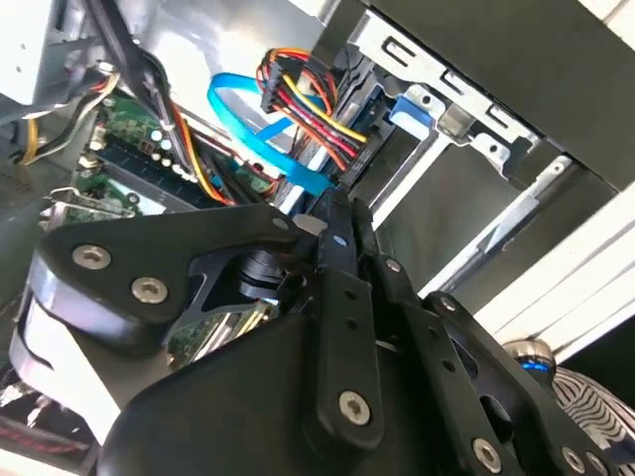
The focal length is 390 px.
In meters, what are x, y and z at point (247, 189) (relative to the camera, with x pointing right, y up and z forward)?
(-0.049, 0.032, 0.282)

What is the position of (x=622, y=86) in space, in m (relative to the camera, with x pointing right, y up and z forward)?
(0.106, 0.051, 0.135)

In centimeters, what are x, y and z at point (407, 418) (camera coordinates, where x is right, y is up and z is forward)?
(1.8, -3.7, 7.8)

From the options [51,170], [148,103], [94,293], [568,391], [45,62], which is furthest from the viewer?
[568,391]

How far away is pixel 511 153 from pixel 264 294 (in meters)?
0.121

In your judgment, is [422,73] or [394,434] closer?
[394,434]

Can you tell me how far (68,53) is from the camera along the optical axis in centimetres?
23.2

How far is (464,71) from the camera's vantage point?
0.442 feet

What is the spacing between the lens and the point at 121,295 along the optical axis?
0.070 meters

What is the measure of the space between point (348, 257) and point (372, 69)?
0.096 metres

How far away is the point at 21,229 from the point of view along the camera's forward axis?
1.025 ft

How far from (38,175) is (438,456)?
37.5 centimetres

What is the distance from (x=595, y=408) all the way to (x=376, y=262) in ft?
1.689

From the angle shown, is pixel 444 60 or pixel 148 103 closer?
pixel 444 60

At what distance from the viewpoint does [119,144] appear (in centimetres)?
32.0

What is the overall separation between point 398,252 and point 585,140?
0.169 m

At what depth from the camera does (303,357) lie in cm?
7.9

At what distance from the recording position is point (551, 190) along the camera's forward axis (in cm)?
16.1

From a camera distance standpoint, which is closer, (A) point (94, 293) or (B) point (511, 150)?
(A) point (94, 293)

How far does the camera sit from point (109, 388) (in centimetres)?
6.5

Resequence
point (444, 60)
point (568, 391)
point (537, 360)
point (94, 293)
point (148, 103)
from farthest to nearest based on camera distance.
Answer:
point (568, 391) > point (537, 360) > point (148, 103) > point (444, 60) > point (94, 293)

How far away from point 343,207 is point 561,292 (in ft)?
1.161

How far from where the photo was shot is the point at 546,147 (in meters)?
0.153
